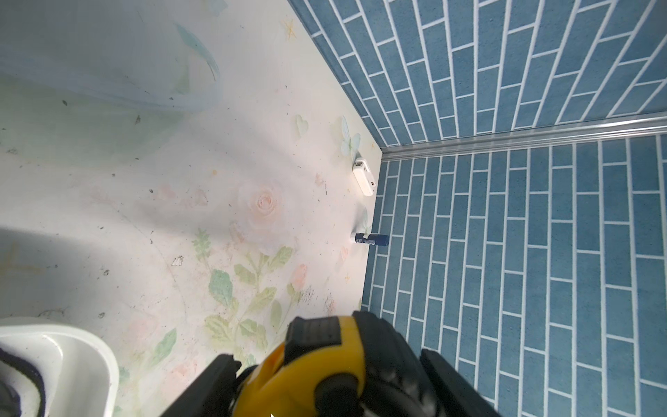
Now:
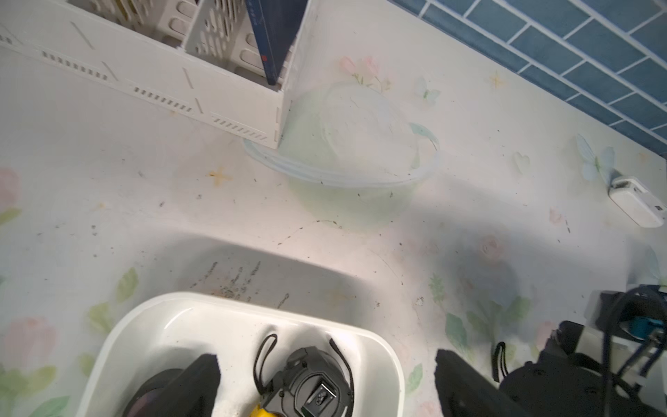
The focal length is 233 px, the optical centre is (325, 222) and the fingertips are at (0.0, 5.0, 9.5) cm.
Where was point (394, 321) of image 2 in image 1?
[135, 289]
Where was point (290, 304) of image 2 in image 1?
out of view
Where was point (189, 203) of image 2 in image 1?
out of view
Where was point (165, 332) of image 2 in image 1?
out of view
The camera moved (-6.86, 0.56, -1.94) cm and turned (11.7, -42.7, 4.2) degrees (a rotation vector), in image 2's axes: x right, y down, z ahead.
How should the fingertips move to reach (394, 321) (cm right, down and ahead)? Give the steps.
Same point in image 1: (135, 289)
Lens distortion: small
With the camera's turn undone = (135, 289) rotated by (-11.7, 42.7, -4.2) degrees = (341, 329)
Disparity in x = 341 - 394 = -53 px
Pixels from centre = 341 - 325 = 16 px
Depth = (focal length · move right - pixels from centre · move ahead) / disparity = (233 · (-6.86) - 16 · (-1.94)) / (-53) = (-1598.38 - (-31.04)) / (-53) = -1567.34 / (-53) = 29.6 cm
Right of the camera ≈ 8.7 cm
Down from the camera ≈ 11.7 cm
Offset = (right, down, depth) - fingertips = (8.7, 11.7, 29.6) - (0.0, 5.0, 9.5) = (8.7, 6.7, 20.1) cm
Is that point where the fingertips would close? no
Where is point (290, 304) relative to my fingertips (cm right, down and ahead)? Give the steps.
Same point in image 1: out of view, so can't triangulate
Estimated depth ≈ 26.3 cm
Right of the camera ≈ -4.0 cm
Down from the camera ≈ 8.6 cm
Offset = (right, down, depth) - fingertips = (-4.0, 8.6, 26.3) - (0.0, 5.0, 9.5) = (-4.0, 3.6, 16.8) cm
Is that point where the fingertips would close? no
